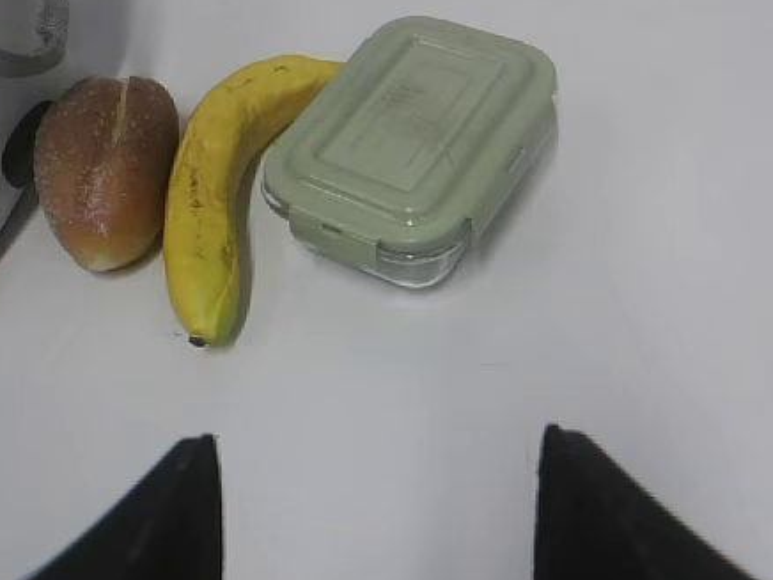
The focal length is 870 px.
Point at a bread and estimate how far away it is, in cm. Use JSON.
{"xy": [107, 169], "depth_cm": 41.0}
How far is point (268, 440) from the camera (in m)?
0.381
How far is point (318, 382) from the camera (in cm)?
39.5
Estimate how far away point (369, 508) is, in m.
0.358
